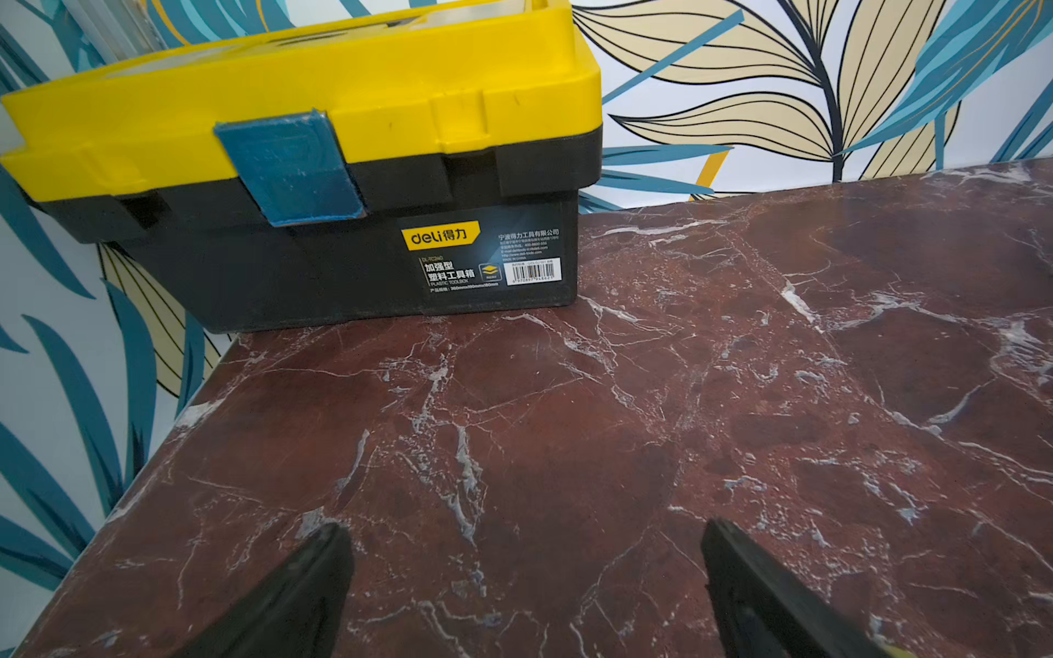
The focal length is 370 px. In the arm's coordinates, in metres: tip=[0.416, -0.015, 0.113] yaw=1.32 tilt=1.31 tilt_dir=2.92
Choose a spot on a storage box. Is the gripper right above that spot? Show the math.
Storage box: at (334, 172)
Where the gripper would land: (546, 631)
Gap right in the picture ≈ -0.108 m
Gap up in the picture ≈ 0.177 m
Picture right, in the arm's axes = (cos(yaw), sin(yaw)) = (cos(1.32), sin(1.32)) = (0.248, 0.969)
Picture up, in the arm's axes = (-sin(yaw), cos(yaw)) = (-0.969, 0.248)
Move = gap right × picture right + gap up × picture up = -0.108 × (0.248, 0.969) + 0.177 × (-0.969, 0.248) = (-0.198, -0.061) m
Goal = tip + move = (0.416, -0.015) + (-0.198, -0.061) = (0.218, -0.076) m
Distance to move = √((-0.198)² + (-0.061)²) = 0.207 m
Lined up (within 0.02 m)? 0.207 ≥ 0.02, so no
